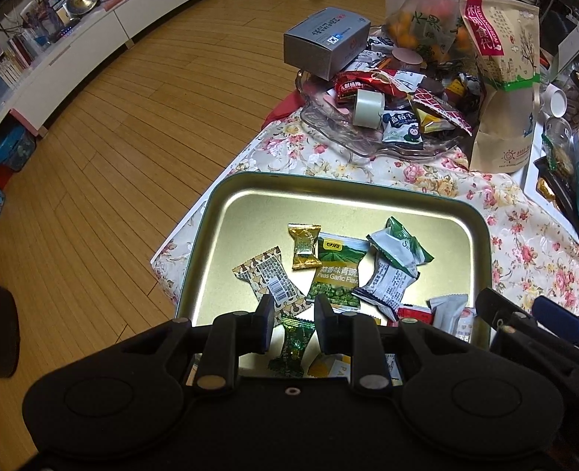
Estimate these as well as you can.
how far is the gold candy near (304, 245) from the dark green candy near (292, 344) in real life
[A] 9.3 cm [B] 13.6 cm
[A]
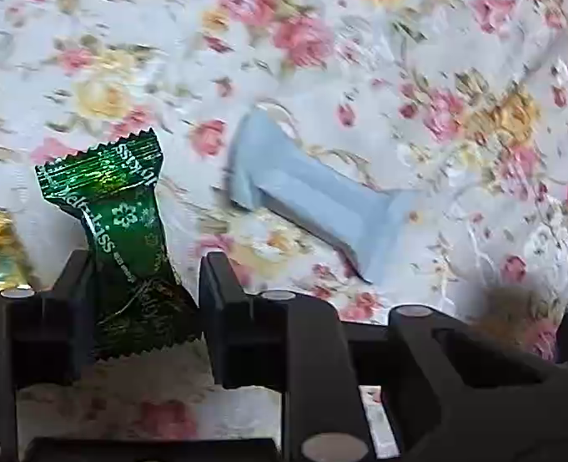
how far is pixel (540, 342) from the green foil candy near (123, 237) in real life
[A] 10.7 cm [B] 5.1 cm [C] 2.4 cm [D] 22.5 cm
[D]
